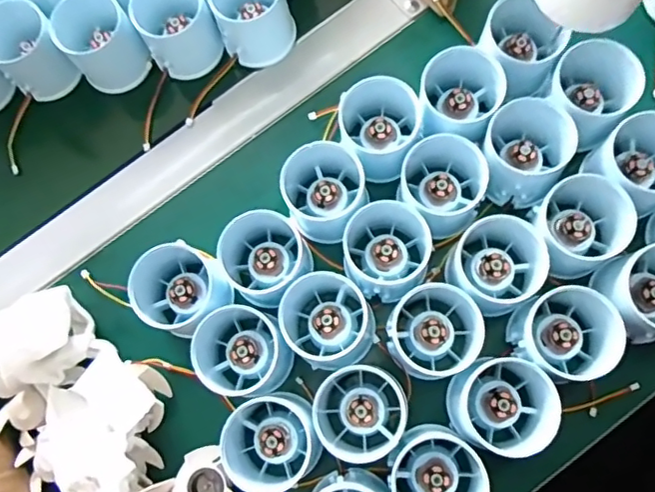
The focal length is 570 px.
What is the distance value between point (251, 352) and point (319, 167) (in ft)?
0.43

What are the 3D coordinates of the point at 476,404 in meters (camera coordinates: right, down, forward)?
(0.089, 0.094, 0.336)

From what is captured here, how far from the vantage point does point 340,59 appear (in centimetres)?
43.1

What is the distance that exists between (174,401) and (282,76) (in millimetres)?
249

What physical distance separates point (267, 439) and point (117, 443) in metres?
0.09

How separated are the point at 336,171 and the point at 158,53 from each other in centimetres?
15.9

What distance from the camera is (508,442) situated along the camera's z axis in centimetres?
34.2

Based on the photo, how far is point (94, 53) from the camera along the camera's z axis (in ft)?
1.35

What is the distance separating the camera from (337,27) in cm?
43.0

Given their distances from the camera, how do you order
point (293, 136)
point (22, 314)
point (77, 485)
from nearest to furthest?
point (77, 485), point (22, 314), point (293, 136)

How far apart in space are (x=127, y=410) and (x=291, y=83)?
10.22 inches

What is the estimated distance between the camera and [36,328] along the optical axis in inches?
14.01

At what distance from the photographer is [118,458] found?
0.32 metres

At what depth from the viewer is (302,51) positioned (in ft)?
1.41

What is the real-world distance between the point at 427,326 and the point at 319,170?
128 mm

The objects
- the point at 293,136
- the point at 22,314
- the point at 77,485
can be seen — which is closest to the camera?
the point at 77,485

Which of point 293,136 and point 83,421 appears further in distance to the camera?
point 293,136

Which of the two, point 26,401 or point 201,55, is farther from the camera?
point 201,55

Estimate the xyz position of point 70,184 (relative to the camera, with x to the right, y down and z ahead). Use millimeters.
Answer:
(-540, -129, 1190)

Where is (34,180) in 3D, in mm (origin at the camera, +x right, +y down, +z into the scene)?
(-597, -133, 1155)

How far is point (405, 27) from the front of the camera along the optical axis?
0.42 meters

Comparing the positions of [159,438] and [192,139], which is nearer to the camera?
[159,438]

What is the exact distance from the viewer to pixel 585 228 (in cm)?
34.4
